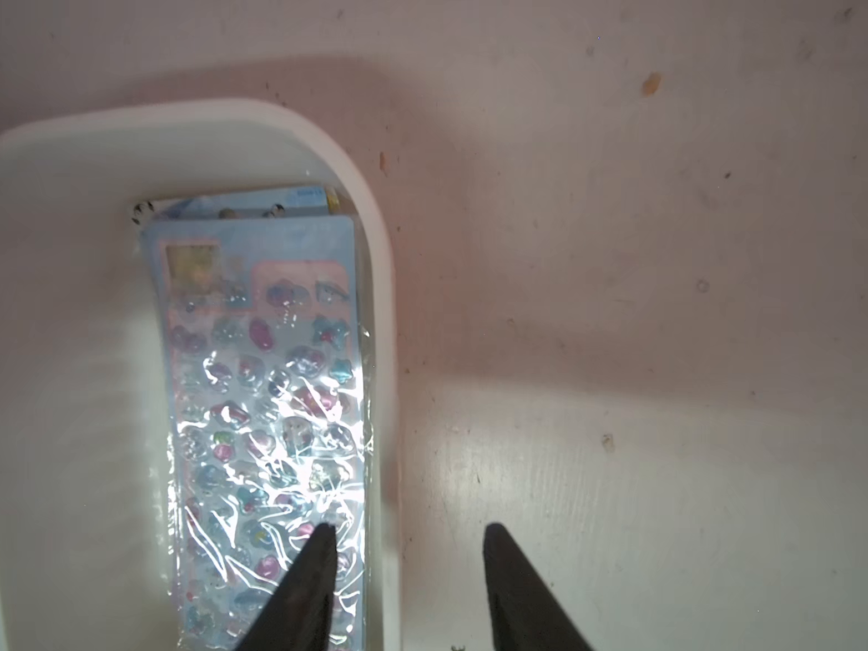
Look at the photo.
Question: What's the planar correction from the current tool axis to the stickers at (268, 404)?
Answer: 7.1 centimetres left and 2.5 centimetres down.

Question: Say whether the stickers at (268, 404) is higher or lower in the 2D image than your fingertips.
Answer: Higher.

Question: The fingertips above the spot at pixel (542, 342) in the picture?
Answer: No.

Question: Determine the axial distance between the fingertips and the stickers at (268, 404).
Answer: 8.8 centimetres.

